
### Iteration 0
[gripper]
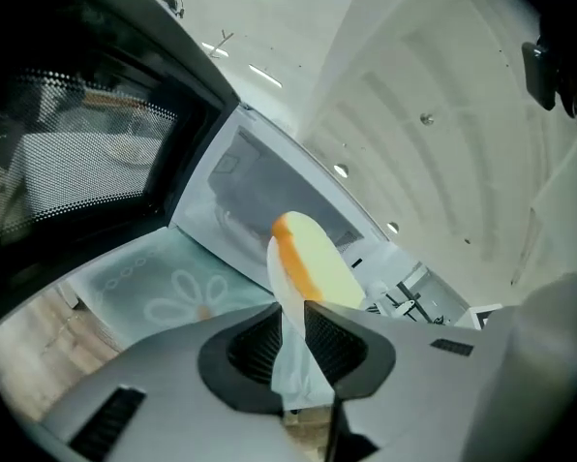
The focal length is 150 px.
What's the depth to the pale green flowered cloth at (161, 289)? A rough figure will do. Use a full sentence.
The z-distance from the camera to the pale green flowered cloth at (161, 289) is 15 cm.
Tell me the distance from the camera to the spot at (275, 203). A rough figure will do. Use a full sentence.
From where the picture was taken, the spot at (275, 203) is about 46 cm away.
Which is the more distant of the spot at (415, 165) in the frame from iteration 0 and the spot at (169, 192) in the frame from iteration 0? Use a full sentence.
Comparing the spot at (415, 165) in the frame from iteration 0 with the spot at (169, 192) in the frame from iteration 0, the object at greater depth is the spot at (415, 165) in the frame from iteration 0.

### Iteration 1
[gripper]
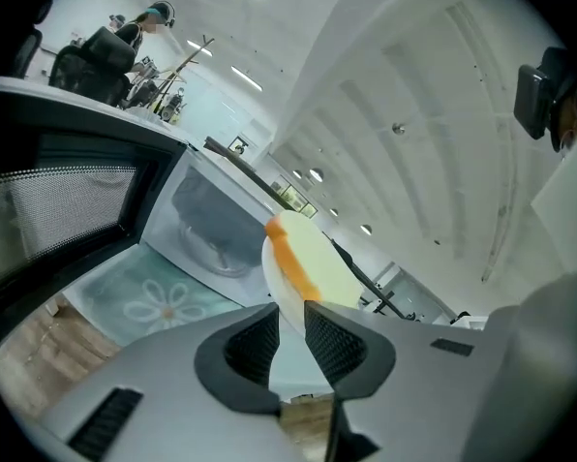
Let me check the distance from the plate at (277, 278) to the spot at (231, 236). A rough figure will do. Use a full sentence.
The real-world distance between the plate at (277, 278) and the spot at (231, 236) is approximately 31 cm.
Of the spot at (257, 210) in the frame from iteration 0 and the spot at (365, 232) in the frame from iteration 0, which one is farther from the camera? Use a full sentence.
Between the spot at (365, 232) in the frame from iteration 0 and the spot at (257, 210) in the frame from iteration 0, the one lying at greater depth is the spot at (257, 210) in the frame from iteration 0.
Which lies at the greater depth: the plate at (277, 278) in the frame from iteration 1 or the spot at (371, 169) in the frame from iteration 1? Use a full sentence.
Between the plate at (277, 278) in the frame from iteration 1 and the spot at (371, 169) in the frame from iteration 1, the greater distance from the camera belongs to the spot at (371, 169) in the frame from iteration 1.
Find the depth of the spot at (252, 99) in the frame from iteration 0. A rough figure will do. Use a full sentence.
Looking through the camera, the spot at (252, 99) in the frame from iteration 0 is about 343 cm away.
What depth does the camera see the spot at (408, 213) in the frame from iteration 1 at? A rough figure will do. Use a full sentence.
The picture puts the spot at (408, 213) in the frame from iteration 1 at a depth of 372 cm.
